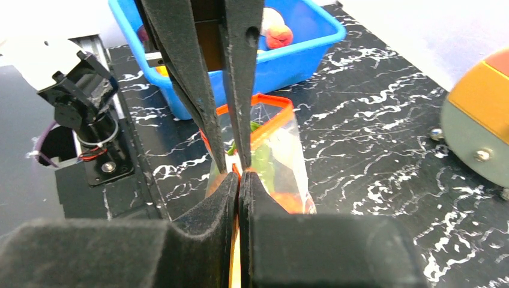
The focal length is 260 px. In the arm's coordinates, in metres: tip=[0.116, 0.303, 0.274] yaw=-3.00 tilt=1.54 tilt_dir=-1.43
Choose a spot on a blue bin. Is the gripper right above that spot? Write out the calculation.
Blue bin: pixel (287, 64)
Going straight down, the gripper lands at: (231, 276)
Offset right in the picture ≈ 0.089 m
Offset up in the picture ≈ 0.347 m
Picture right, in the arm's axes = (cos(yaw), sin(yaw)) = (cos(-3.00), sin(-3.00)) = (-0.990, -0.141)
Picture up, in the arm's axes = (-sin(yaw), cos(yaw)) = (0.141, -0.990)
Move = offset right × picture right + offset up × picture up = 0.089 × (-0.990, -0.141) + 0.347 × (0.141, -0.990) = (-0.039, -0.356) m
New position = tip + move = (0.116, 0.303) + (-0.039, -0.356) = (0.077, -0.053) m
Length of the move = √((-0.039)² + (-0.356)²) = 0.358 m
Lined up (within 0.02 m)? 0.358 ≥ 0.02, so no
